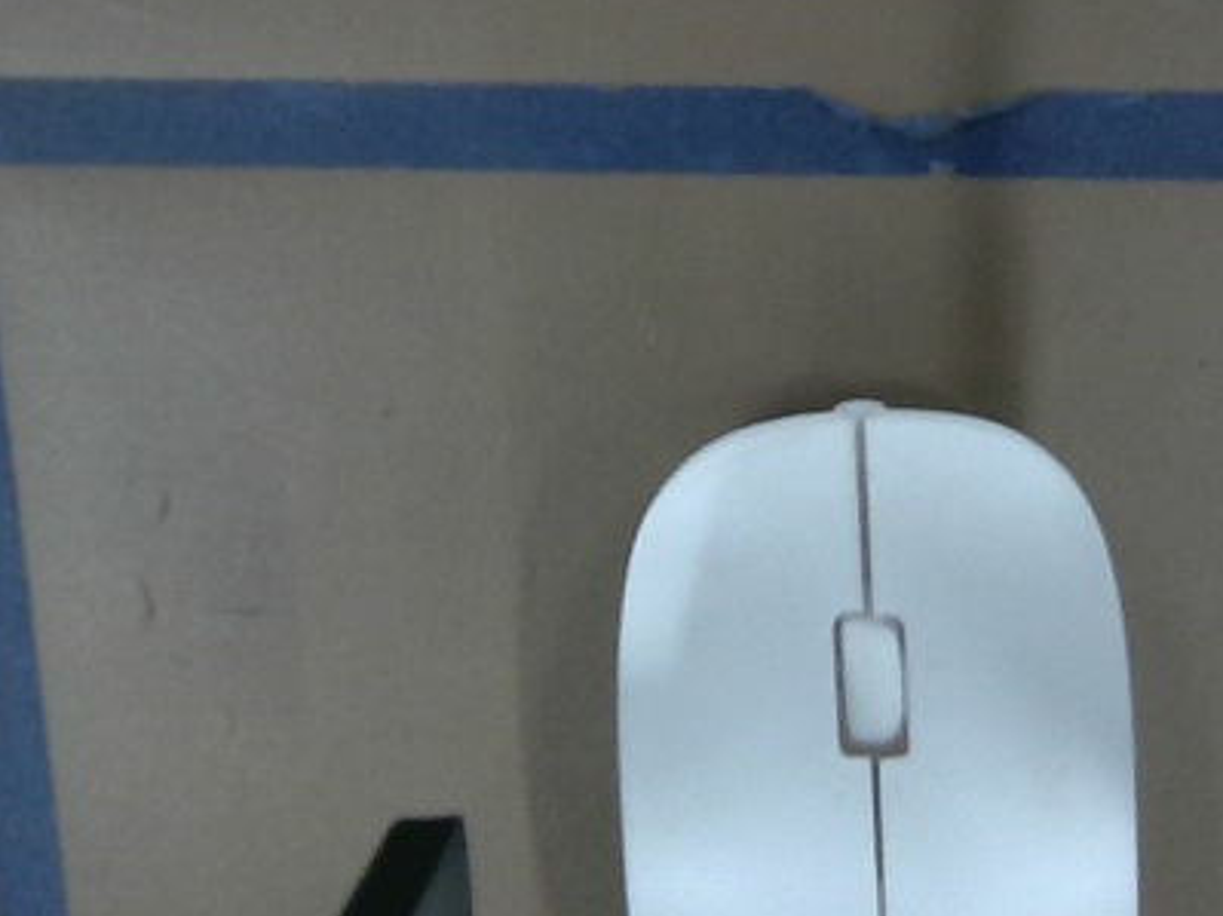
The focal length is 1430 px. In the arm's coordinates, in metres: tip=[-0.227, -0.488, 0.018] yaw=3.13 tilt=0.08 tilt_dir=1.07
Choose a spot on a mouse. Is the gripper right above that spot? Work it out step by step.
Mouse: at (875, 742)
Spot straight below the gripper: (892, 840)
Gap right in the image ≈ -0.002 m
Gap up in the image ≈ 0.013 m
Image right, in the arm's axes = (cos(yaw), sin(yaw)) = (cos(3.13), sin(3.13)) = (-1.000, 0.012)
Image up, in the arm's axes = (-sin(yaw), cos(yaw)) = (-0.012, -1.000)
Move = gap right × image right + gap up × image up = -0.002 × (-1.000, 0.012) + 0.013 × (-0.012, -1.000) = (0.002, -0.013) m
Target = tip + move = (-0.227, -0.488) + (0.002, -0.013) = (-0.225, -0.501) m
Length of the move = √(0.002² + (-0.013)²) = 0.013 m
Lined up (within 0.02 m)? 0.013 < 0.02, so yes
